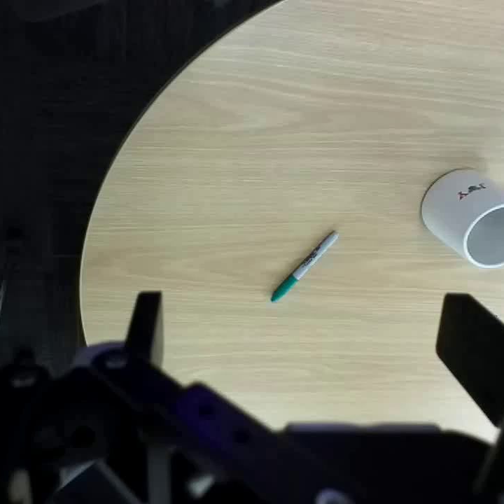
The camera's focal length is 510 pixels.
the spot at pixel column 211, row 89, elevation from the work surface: 0 inches
